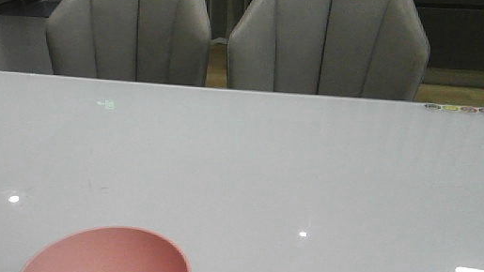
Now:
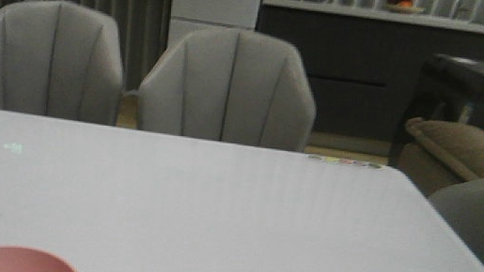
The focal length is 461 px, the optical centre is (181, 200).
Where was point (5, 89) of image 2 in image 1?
[95, 52]
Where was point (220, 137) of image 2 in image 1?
[317, 86]
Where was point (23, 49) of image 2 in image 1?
[110, 10]
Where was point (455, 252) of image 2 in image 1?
out of view
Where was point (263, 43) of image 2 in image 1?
out of view
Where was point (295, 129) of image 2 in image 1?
[404, 72]
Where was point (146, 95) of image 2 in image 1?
[235, 47]
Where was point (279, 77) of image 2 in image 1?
[385, 13]
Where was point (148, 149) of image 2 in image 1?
[242, 109]
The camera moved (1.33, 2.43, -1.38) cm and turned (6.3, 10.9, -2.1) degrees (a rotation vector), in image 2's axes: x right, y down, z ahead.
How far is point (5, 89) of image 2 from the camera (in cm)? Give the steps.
Match in image 1: (95, 52)
Lens distortion: small
With the camera's turn undone = (95, 52) rotated by (-6.3, -10.9, 2.1) degrees = (9, 95)
Parallax in y = 95 - 89 = 6 px, too small to triangulate
Depth by eye ≈ 130.8 cm
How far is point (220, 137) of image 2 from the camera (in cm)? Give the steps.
Match in image 1: (317, 86)
Lens distortion: small
With the camera's turn undone = (317, 86) rotated by (-6.3, -10.9, 2.1) degrees = (227, 145)
Parallax in y = 145 - 137 = 8 px, too small to triangulate
Depth by eye ≈ 128.9 cm
